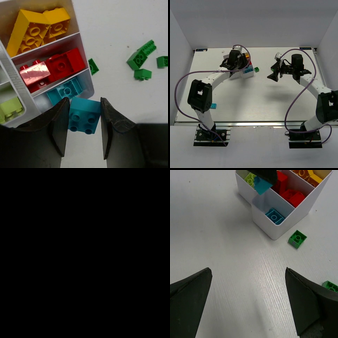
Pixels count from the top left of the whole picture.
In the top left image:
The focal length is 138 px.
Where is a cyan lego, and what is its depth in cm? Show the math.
Pixel: (84, 116)
Edges: (81, 131), (87, 99)
Apparent size = √((87 - 81)² + (131 - 99)²) = 33 px
Actual size ≈ 3.5 cm
Distance = focal length · actual size / apparent size = 138 · 3.5 / 33 = 14.6 cm
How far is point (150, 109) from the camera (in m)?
0.391
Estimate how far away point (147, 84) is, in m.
0.393
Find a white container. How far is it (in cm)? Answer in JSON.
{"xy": [84, 80], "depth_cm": 24.5}
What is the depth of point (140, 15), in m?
0.396
